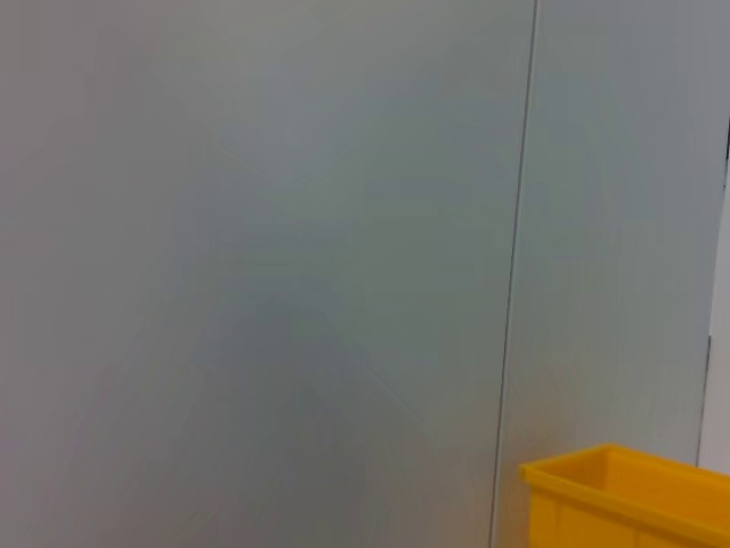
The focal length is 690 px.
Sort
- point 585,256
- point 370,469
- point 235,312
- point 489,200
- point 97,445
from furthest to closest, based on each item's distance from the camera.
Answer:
point 585,256 > point 489,200 > point 370,469 > point 235,312 > point 97,445

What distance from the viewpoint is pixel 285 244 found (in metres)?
0.422

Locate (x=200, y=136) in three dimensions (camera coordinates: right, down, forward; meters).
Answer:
(-0.087, -0.078, 0.386)

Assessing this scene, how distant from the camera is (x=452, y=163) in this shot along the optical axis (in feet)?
1.673

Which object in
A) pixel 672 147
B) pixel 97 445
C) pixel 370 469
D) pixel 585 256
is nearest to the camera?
pixel 97 445

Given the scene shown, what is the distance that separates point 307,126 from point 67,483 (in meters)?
0.240

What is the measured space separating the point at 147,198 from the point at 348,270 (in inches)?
5.47

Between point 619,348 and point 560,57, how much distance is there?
29.2cm

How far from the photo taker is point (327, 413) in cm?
45.0

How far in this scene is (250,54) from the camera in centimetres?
40.4

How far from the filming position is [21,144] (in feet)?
1.110

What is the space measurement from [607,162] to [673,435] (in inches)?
13.57

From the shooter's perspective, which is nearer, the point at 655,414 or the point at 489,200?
the point at 489,200

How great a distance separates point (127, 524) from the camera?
370 millimetres

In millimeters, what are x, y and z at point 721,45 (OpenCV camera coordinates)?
(418, -267, 805)

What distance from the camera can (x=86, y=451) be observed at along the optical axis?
355 mm

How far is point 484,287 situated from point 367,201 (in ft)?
0.449

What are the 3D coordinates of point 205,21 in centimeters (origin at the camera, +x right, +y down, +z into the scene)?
(-8.4, -14.2, 38.7)

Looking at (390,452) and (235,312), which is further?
(390,452)

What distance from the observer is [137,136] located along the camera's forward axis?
0.367 m

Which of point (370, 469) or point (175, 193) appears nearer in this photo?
point (175, 193)

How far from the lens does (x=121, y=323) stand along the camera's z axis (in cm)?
36.4

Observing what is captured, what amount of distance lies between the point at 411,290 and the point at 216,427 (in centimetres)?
16.9
